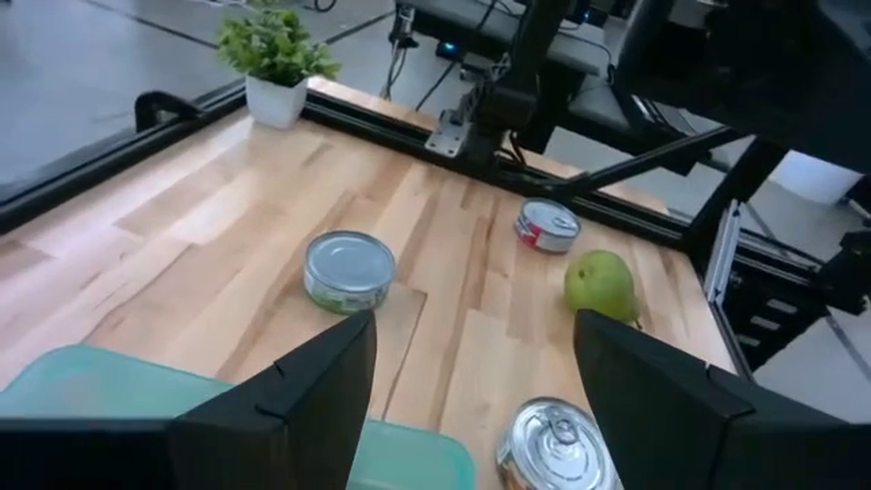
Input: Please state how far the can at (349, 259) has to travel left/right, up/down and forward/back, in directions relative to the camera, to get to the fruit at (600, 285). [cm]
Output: 25.6 right, 2.8 down, 4.4 forward
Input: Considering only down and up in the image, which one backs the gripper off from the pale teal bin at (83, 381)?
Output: up
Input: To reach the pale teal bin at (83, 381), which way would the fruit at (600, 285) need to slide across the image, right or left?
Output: left
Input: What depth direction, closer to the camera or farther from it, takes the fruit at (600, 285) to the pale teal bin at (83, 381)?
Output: closer
